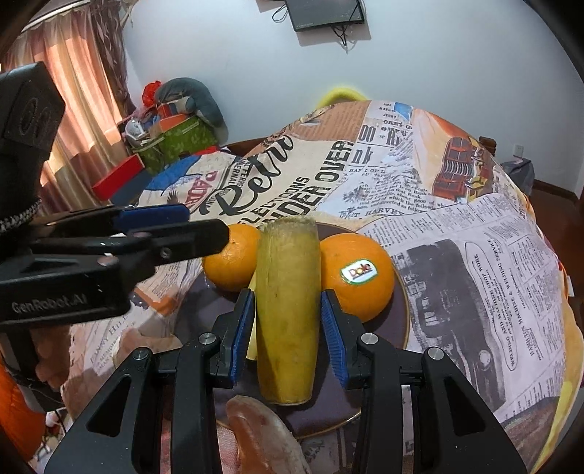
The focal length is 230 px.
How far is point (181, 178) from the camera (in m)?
0.888
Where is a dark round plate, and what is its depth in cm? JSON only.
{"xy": [333, 407], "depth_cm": 10.9}
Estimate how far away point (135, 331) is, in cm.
18.3
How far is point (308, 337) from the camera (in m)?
0.108
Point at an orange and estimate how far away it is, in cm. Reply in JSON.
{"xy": [230, 269], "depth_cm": 17.8}
